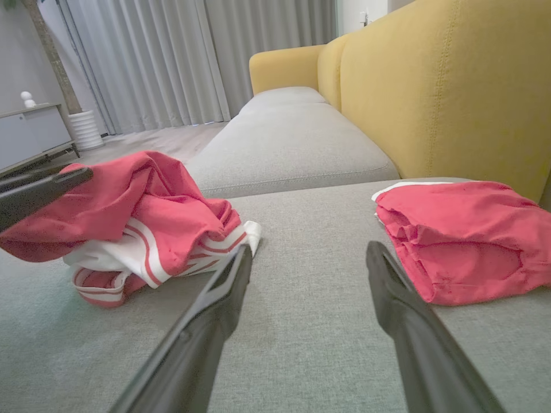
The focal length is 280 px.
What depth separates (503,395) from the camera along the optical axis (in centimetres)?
14.7

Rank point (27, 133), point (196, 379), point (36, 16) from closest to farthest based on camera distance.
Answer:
point (196, 379), point (27, 133), point (36, 16)

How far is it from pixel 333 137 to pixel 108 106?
3857 millimetres

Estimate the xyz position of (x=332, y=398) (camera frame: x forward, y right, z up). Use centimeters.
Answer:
(16.7, 3.5, -12.2)

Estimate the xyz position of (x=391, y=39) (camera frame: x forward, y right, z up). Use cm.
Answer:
(72.4, 29.6, 42.9)

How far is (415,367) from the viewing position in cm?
5.9

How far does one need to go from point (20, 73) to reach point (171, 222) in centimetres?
361.7

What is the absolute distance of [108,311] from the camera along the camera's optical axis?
25.9cm

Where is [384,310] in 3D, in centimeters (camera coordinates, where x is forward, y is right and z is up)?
(7.8, 3.2, -3.1)

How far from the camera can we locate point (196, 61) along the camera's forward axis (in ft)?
11.49

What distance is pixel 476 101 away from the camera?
510 mm

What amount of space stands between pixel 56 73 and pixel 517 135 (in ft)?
12.32

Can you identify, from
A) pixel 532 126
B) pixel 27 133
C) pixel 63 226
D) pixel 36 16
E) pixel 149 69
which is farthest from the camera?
pixel 149 69

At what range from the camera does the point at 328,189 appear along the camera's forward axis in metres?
0.46

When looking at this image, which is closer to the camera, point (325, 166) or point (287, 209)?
point (287, 209)

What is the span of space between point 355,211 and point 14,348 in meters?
0.37

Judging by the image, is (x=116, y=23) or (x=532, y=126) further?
(x=116, y=23)

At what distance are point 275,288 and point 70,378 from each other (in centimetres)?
16.6

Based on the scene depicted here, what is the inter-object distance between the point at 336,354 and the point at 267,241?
15.7 centimetres

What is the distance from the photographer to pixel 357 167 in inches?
25.43

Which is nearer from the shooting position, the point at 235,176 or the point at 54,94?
the point at 235,176

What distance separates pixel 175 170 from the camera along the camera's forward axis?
0.31 m

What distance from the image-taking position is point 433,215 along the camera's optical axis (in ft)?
0.82
